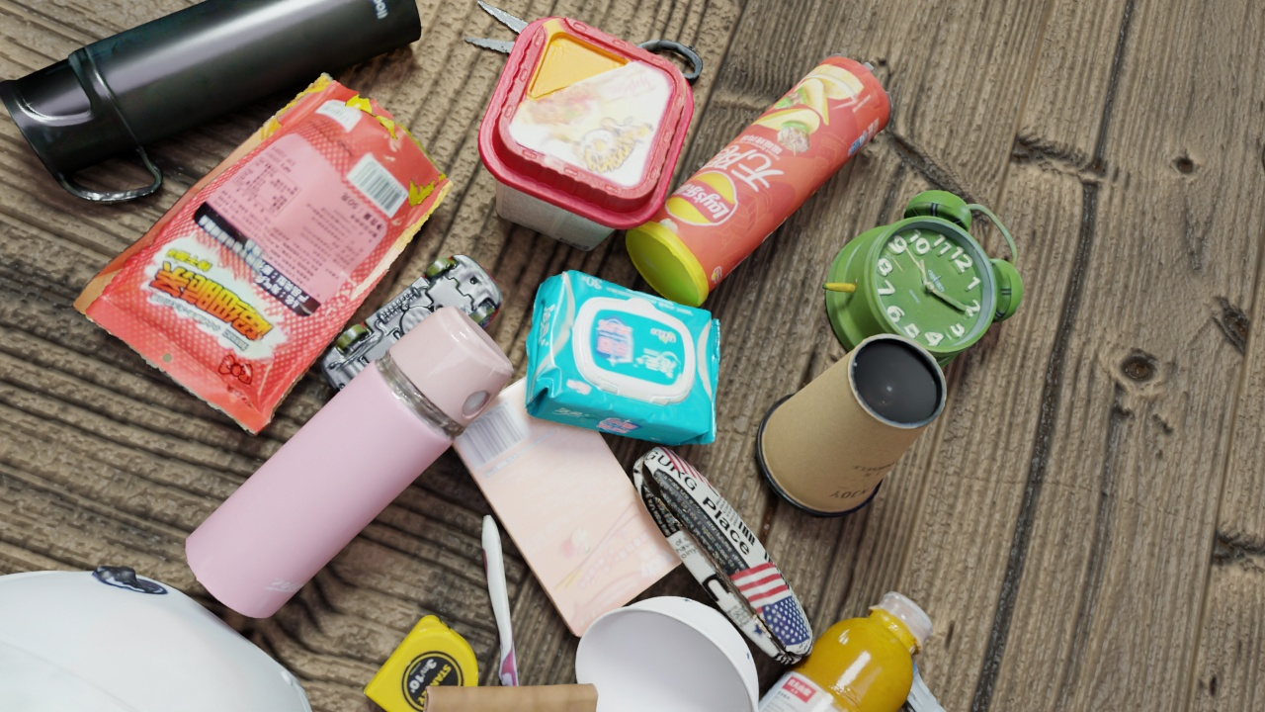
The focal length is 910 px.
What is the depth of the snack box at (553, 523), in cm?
58.3
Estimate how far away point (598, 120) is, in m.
0.53
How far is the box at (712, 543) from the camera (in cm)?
58.4
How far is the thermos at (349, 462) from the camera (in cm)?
52.3
